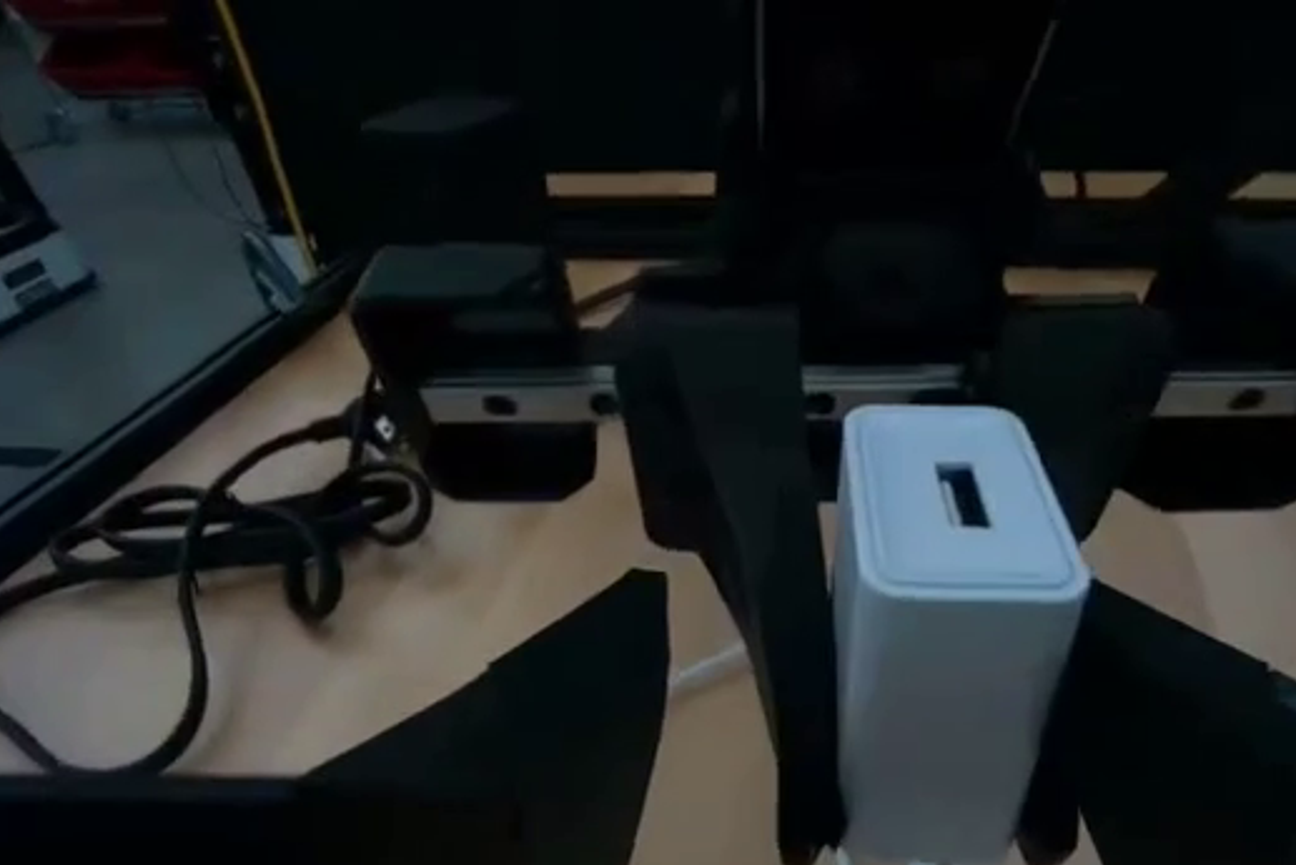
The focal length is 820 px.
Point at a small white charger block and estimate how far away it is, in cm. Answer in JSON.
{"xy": [963, 572], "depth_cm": 8.1}
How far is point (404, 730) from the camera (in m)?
0.064
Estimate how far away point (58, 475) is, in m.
0.355
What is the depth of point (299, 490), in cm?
36.3
